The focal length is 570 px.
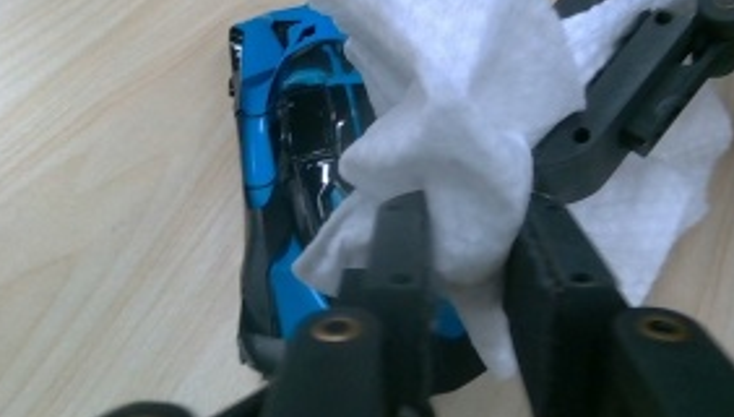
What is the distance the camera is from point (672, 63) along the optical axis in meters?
0.10

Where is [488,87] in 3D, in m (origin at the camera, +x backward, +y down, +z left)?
(-0.087, -0.019, -0.019)

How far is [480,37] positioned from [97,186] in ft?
0.46

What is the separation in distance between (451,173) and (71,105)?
160mm

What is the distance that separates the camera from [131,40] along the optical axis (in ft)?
0.71

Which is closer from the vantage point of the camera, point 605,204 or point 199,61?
point 605,204

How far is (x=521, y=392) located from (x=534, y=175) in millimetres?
83

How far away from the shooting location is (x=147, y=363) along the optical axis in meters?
0.15

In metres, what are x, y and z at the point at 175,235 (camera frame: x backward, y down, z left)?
(-0.172, 0.008, 0.056)

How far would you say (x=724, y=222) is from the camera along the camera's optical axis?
191 millimetres

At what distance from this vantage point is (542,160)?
93 millimetres

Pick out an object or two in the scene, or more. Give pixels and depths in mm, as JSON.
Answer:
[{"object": "blue toy car", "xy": [285, 157], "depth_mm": 155}, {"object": "wipe", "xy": [446, 113], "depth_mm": 81}]

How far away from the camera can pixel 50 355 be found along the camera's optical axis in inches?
5.93

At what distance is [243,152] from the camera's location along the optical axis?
0.16 metres

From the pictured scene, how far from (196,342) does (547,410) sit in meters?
0.11

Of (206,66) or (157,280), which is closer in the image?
(157,280)

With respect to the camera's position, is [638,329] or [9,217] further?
[9,217]

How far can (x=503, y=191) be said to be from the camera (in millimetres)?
83
